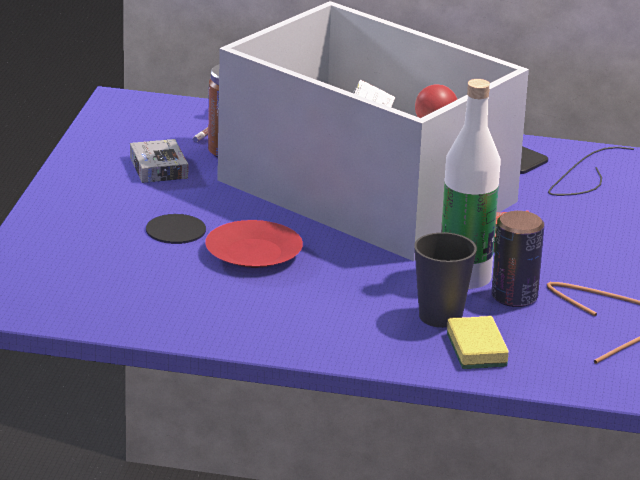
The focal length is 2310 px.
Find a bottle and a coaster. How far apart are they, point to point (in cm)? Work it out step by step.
Bottle: at (473, 183), depth ≈ 319.6 cm
Coaster: at (175, 228), depth ≈ 339.7 cm
Difference in the image plane ≈ 42.9 cm
Depth difference = 339.7 − 319.6 = 20.1 cm
Total distance = √(difference in the image plane² + depth difference²) = √(42.9² + 20.1²) = 47.4 cm
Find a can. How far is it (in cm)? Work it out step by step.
Location: (517, 258)
Opposite edges: (513, 306), (521, 211)
Size in pixels = √((521 − 513)² + (306 − 211)²) = 95 px
Physical size ≈ 13.4 cm
Depth = focal length × physical size ÷ size in pixels = 2310 × 13.4 ÷ 95 = 325.8 cm
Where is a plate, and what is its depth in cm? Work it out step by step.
Location: (254, 243)
Opposite edges: (206, 244), (302, 244)
Size in pixels = 302 − 206 = 96 px
Physical size ≈ 13.9 cm
Depth = focal length × physical size ÷ size in pixels = 2310 × 13.9 ÷ 96 = 334.5 cm
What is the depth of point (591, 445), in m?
4.21
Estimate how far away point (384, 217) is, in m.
3.35
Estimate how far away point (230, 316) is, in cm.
318.1
